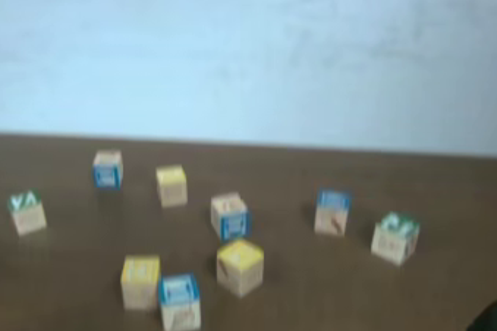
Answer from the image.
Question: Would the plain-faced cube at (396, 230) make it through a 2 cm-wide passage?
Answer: No.

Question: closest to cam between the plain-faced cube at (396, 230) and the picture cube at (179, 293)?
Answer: Going with the picture cube.

